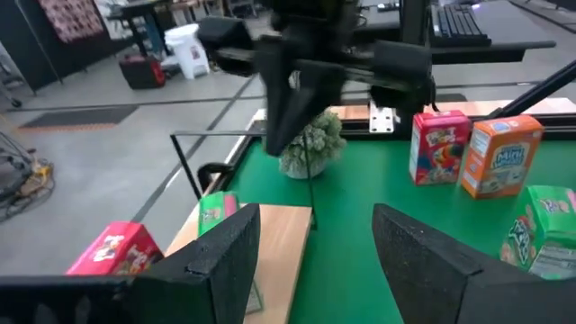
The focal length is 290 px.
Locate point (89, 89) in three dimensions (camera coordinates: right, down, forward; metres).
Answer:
(-2.909, -1.089, 4.174)

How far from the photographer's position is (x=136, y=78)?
12.384ft

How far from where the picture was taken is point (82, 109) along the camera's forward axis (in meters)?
3.587

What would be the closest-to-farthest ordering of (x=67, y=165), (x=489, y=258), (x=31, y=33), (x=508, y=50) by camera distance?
(x=489, y=258), (x=508, y=50), (x=67, y=165), (x=31, y=33)

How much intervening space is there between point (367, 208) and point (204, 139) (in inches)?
88.59

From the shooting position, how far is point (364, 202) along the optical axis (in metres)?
0.499

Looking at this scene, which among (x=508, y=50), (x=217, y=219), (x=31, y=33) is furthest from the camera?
(x=31, y=33)

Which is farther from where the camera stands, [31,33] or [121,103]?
[31,33]

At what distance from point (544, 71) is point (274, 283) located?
142.28 inches

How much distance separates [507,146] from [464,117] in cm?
7.0

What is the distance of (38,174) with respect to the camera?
7.980ft

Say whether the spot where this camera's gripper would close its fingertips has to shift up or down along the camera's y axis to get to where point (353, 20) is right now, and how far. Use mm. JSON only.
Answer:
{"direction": "up", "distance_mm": 142}

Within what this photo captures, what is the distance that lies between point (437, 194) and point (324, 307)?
27.2 cm

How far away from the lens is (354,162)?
1.947 feet

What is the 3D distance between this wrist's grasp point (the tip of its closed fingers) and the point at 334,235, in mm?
361

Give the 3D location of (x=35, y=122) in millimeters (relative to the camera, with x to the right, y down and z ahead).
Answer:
(-3047, -501, 3442)

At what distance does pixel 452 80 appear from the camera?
115.54 inches

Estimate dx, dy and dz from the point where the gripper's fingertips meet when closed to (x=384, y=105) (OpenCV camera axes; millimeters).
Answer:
(71, -70, 140)

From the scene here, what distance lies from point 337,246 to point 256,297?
0.152 m

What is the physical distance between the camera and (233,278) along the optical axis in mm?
74

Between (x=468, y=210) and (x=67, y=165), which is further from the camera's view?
(x=67, y=165)

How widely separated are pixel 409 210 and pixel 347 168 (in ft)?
0.490

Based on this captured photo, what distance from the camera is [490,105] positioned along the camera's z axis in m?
0.691

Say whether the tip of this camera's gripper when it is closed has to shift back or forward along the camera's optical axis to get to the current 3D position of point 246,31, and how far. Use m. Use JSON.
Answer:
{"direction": "forward", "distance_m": 0.141}

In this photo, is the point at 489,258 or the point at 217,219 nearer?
the point at 489,258

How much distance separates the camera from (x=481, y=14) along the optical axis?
1.073 metres

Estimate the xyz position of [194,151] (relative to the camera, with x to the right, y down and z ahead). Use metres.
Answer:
(-0.791, -0.109, 2.405)
